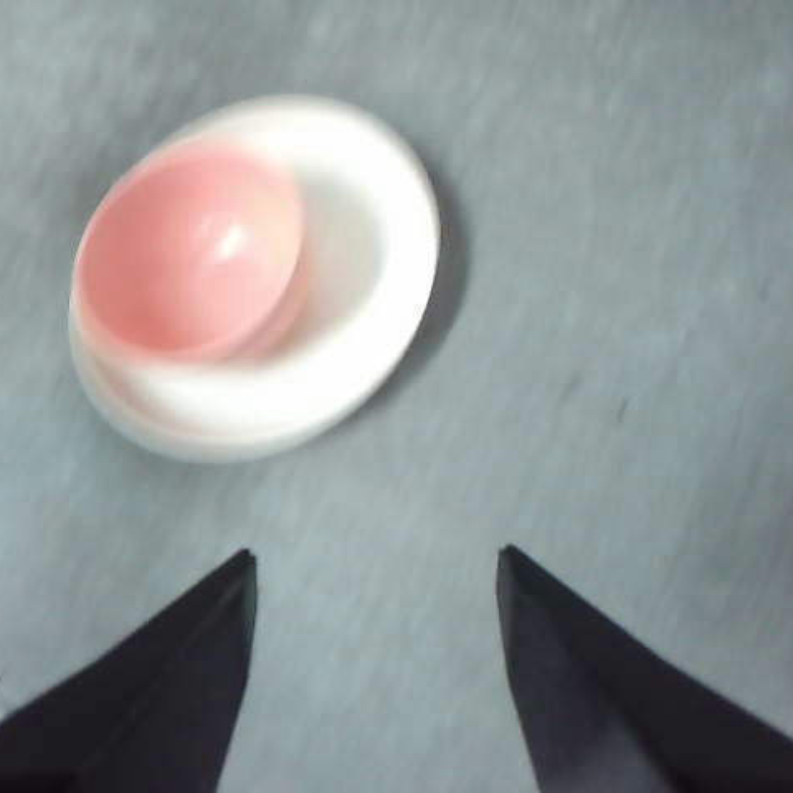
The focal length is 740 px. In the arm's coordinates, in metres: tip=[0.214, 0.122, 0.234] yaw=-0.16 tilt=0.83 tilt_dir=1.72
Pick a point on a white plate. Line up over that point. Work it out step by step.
White plate: pixel (372, 235)
Where the gripper would land: (531, 662)
Offset right in the picture ≈ -0.062 m
Offset up in the picture ≈ 0.207 m
Picture right, in the arm's axes = (cos(yaw), sin(yaw)) = (cos(-0.16), sin(-0.16)) = (0.987, -0.159)
Picture up, in the arm's axes = (-sin(yaw), cos(yaw)) = (0.159, 0.987)
Move = offset right × picture right + offset up × picture up = -0.062 × (0.987, -0.159) + 0.207 × (0.159, 0.987) = (-0.028, 0.214) m
Target = tip + move = (0.214, 0.122) + (-0.028, 0.214) = (0.186, 0.336) m
Length of the move = √((-0.028)² + 0.214²) = 0.216 m
Already lined up (within 0.02 m)? 0.216 ≥ 0.02, so no
